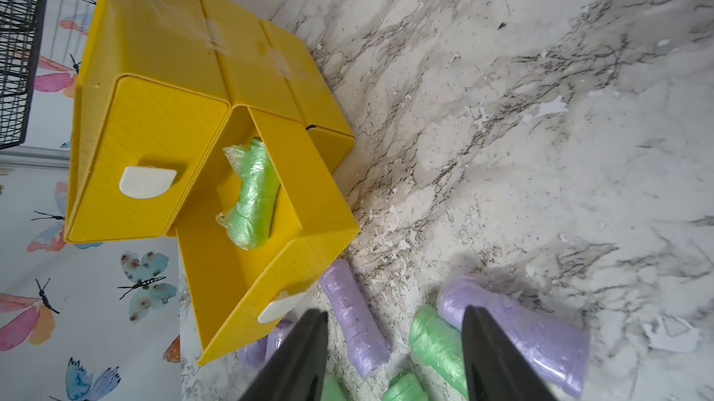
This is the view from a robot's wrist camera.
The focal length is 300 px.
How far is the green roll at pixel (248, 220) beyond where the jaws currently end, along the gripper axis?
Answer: ~0.176 meters.
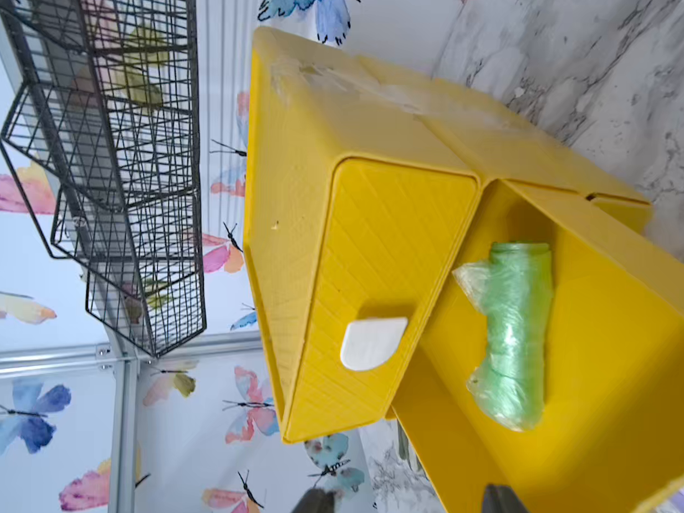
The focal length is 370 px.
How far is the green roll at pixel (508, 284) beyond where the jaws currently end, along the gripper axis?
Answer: ~0.133 meters.
